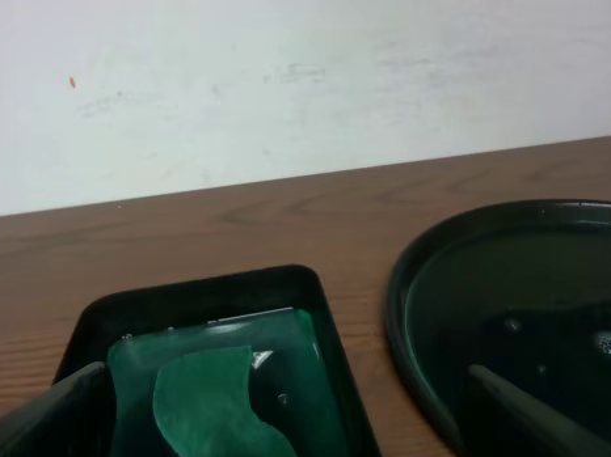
left shift needed to align gripper with the green sponge seen at (x=220, y=439)? -> yes
What's the approach distance from the fingertips to the green sponge seen at (x=220, y=439)? Reply in plain English. -> Along the gripper's pointing direction, the green sponge seen at (x=220, y=439) lies ahead of the fingertips by 3.7 in.
State the up/down offset of the green sponge seen at (x=220, y=439) from the gripper's pointing line in the gripper frame. Reply in plain English. -> In the gripper frame, the vertical correction needed to align with the green sponge seen at (x=220, y=439) is 5.4 in down.
